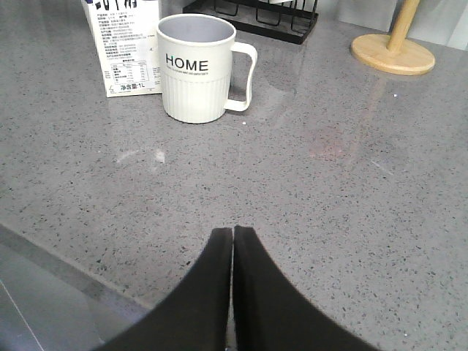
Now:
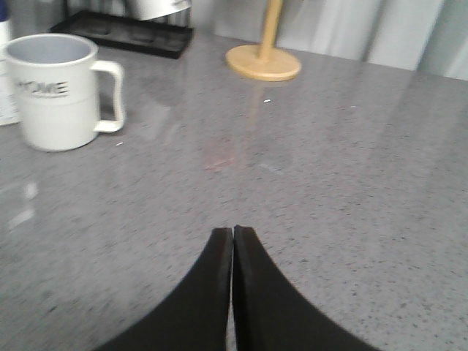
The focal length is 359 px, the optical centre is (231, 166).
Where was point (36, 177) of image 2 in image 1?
[173, 144]
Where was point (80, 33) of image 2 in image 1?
[210, 13]
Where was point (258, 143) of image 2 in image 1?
[382, 140]
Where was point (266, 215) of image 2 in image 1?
[388, 215]
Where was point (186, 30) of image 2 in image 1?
[312, 15]
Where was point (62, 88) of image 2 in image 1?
[204, 66]
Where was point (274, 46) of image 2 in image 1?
[406, 37]
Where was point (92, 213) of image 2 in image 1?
[219, 185]
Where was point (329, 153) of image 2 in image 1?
[463, 161]
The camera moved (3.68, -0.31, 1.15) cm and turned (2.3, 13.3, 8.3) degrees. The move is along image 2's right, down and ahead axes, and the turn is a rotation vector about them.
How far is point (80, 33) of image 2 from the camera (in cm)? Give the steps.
In image 1: (210, 13)
Lens distortion: small
Corrected for the turn = (210, 13) rotated by (-2.3, -13.3, -8.3) degrees = (103, 34)
Disparity in x = 103 − 80 = 23 px
Pixels from centre = 103 − 231 = -128 px
Depth = (focal length × move right − pixels from centre × move ahead) / disparity = (359 × 3.68 − (-128) × 1.15) / 23 = (1321.12 − (-147.2)) / 23 = 1468.32 / 23 = 63.8 cm
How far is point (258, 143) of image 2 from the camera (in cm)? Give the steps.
In image 1: (382, 140)
Lens distortion: small
Corrected for the turn = (382, 140) rotated by (-2.3, -13.3, -8.3) degrees = (287, 141)
Disparity in x = 287 − 258 = 29 px
Pixels from centre = 287 − 231 = 56 px
Depth = (focal length × move right − pixels from centre × move ahead) / disparity = (359 × 3.68 − 56 × 1.15) / 29 = (1321.12 − 64.4) / 29 = 1256.72 / 29 = 43.3 cm
